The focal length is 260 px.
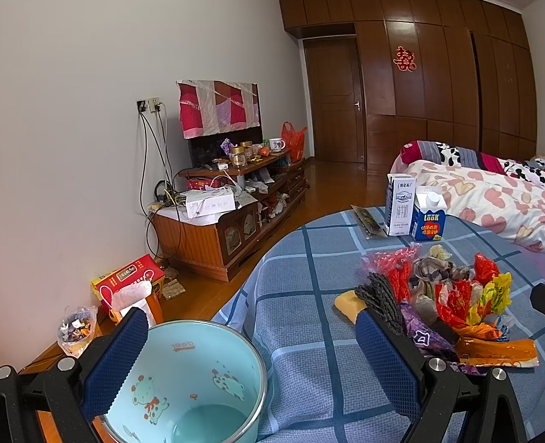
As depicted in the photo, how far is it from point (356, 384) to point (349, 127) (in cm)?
410.0

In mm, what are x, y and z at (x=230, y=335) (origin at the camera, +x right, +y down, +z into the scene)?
(-57, 157, 332)

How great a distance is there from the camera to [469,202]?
2.587 ft

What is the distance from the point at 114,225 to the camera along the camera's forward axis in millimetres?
1221

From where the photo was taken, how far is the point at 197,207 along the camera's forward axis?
4.023 ft

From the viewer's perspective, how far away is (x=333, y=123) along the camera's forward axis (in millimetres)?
3913

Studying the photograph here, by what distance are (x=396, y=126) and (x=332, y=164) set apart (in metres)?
1.331

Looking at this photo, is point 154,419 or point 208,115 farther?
point 208,115

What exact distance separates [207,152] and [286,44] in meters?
2.608

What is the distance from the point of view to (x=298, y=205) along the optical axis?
2.477 meters

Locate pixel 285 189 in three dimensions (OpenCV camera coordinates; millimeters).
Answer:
(105, -262, 2125)

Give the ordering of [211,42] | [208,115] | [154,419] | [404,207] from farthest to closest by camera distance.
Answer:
[211,42] → [208,115] → [404,207] → [154,419]

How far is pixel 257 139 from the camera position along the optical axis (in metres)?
2.186

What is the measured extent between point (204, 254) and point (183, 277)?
235mm

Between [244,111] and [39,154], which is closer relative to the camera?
[39,154]

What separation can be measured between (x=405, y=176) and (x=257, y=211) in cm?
125.1

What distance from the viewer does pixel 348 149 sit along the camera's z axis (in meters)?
3.943

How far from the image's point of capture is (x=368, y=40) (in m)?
2.649

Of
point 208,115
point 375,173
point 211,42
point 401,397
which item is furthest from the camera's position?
point 375,173

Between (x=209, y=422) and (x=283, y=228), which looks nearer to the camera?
(x=209, y=422)

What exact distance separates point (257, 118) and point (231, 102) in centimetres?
40.2

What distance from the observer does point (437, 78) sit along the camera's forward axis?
2.471 meters

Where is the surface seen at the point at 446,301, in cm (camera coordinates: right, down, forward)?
(22.0, 9.4, 25.9)
